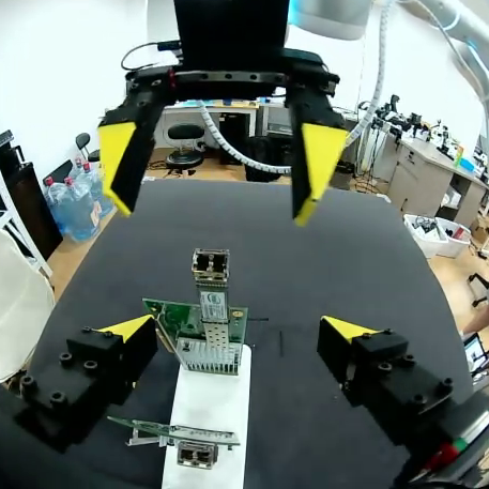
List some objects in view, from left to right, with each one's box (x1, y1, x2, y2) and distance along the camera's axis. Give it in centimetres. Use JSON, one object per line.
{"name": "clear water bottle", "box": [45, 177, 67, 234], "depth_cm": 130.9}
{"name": "clear water bottle", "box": [64, 178, 100, 242], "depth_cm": 139.6}
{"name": "black office chair", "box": [75, 133, 101, 163], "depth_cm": 167.2}
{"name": "clear water bottle", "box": [76, 162, 113, 218], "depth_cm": 145.8}
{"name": "green circuit board", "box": [143, 299, 248, 349], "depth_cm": 14.2}
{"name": "black office chair", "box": [166, 124, 204, 175], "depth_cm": 205.4}
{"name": "white plastic bin", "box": [403, 214, 447, 259], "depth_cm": 130.0}

